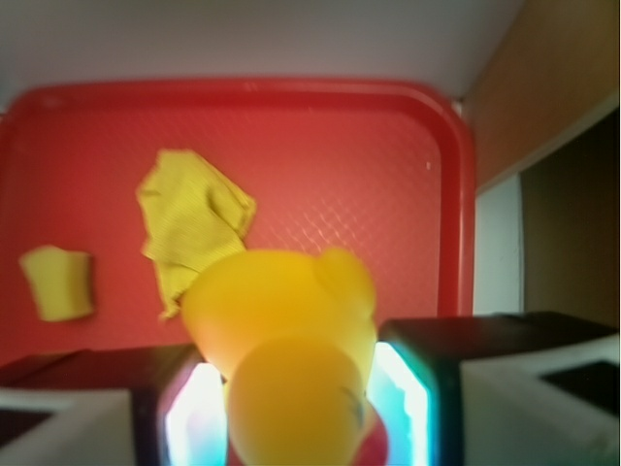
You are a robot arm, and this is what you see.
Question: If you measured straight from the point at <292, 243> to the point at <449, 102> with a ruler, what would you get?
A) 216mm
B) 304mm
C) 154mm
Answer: C

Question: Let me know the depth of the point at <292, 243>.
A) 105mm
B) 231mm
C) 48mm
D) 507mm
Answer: B

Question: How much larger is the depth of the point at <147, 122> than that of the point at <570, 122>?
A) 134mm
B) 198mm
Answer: A

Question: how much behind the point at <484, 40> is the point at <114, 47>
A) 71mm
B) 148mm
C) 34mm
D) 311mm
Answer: C

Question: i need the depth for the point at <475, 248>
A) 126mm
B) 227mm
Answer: B

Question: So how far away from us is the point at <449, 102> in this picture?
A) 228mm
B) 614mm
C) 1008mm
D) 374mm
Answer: A

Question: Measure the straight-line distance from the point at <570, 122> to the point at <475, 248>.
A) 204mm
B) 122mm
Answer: B

